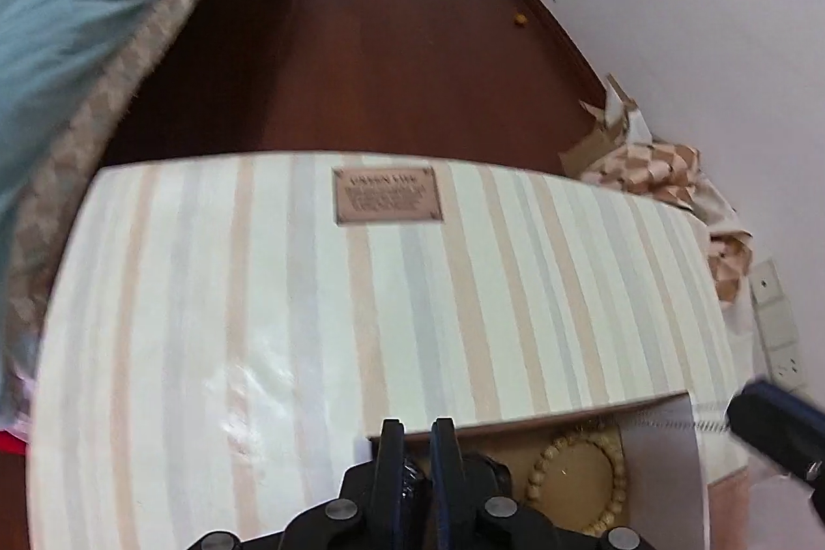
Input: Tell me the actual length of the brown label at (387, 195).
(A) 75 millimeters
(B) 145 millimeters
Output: A
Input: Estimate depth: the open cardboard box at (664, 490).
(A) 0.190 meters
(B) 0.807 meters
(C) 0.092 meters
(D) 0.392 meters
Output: A
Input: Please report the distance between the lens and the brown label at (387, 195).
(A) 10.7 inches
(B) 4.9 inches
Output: A
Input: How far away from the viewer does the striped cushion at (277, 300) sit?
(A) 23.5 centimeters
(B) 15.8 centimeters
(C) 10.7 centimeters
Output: A
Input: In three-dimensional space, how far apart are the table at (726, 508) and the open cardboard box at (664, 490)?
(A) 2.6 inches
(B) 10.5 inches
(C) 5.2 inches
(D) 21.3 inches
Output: C
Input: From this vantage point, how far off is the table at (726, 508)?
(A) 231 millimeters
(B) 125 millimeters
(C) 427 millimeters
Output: A
